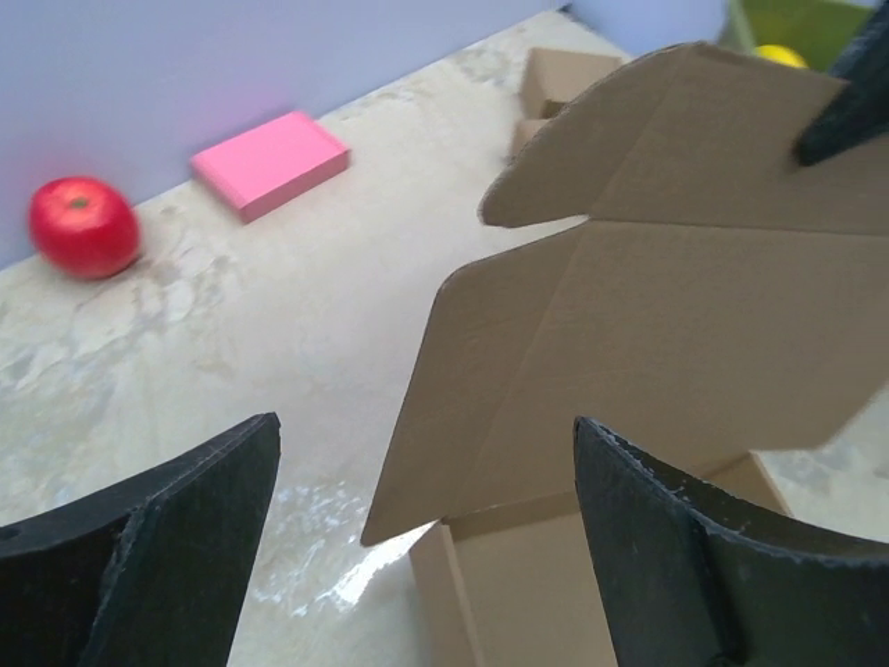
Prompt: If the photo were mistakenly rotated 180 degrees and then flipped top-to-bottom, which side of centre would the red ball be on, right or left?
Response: right

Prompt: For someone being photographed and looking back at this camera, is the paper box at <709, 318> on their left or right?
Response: left

